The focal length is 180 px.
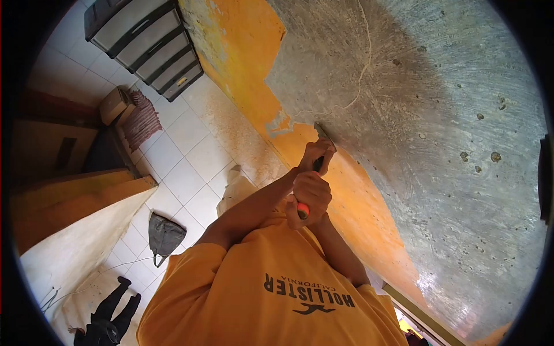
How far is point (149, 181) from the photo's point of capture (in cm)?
118.0

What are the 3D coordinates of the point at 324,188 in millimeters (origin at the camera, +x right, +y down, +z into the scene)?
(79, 17, 321)

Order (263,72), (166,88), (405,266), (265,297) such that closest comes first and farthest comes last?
(265,297) → (263,72) → (405,266) → (166,88)

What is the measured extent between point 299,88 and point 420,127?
0.340 metres

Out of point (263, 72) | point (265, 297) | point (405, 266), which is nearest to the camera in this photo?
point (265, 297)

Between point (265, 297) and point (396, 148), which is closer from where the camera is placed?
point (265, 297)

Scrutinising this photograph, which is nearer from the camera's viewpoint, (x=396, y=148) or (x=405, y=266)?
(x=396, y=148)

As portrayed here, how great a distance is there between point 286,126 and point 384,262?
1055 millimetres

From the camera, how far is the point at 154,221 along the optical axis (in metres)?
1.295

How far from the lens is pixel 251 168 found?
4.751 feet

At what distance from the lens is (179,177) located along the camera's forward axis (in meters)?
1.333

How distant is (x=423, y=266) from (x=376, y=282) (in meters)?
2.138

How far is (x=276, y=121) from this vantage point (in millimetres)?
836

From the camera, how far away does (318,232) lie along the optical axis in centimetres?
36.8

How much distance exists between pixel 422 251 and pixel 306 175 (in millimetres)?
533

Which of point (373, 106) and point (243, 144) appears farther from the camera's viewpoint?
point (243, 144)

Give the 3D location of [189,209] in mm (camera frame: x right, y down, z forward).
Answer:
(-788, 254, 1366)

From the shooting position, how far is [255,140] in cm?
143.1

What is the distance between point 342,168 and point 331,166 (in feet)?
0.251

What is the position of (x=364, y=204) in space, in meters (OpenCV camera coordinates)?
(0.344, 0.104, 0.674)

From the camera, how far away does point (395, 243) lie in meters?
0.633

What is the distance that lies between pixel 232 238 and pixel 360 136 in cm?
36.8

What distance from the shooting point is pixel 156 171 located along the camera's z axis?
128.3 centimetres
